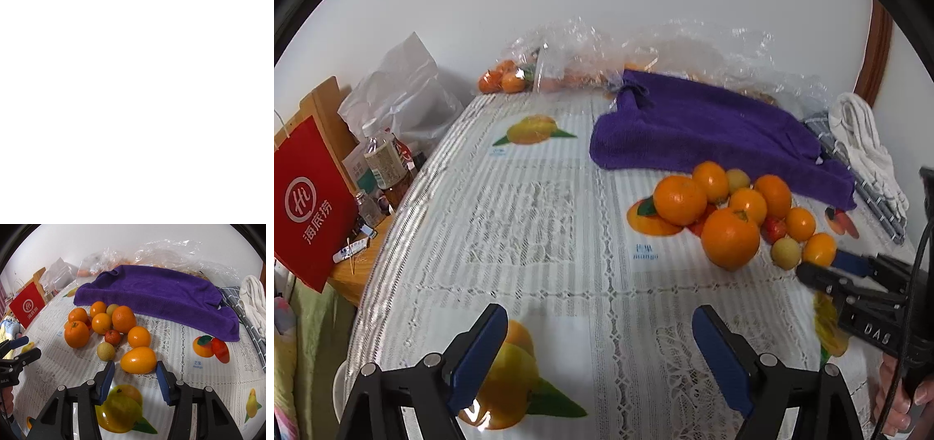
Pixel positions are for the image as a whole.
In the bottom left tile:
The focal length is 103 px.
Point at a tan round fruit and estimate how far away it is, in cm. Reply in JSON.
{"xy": [106, 351], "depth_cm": 12.1}
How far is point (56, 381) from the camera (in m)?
0.11
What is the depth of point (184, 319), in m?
0.16
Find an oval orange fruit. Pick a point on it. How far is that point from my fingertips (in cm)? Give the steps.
Where the fingertips would meet: at (136, 365), depth ≈ 12.9 cm
Oval orange fruit: at (139, 360), depth ≈ 10.7 cm
Ahead = object depth - fingertip depth = 10.7 - 12.9 = -2.2 cm
Right of the fingertips ≈ 0.3 cm
Down from the fingertips ≈ -1.2 cm
Total distance = √(ahead² + right² + down²) = √((-2.2)² + 0.3² + (-1.2)²) = 2.5 cm
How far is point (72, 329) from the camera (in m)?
0.13
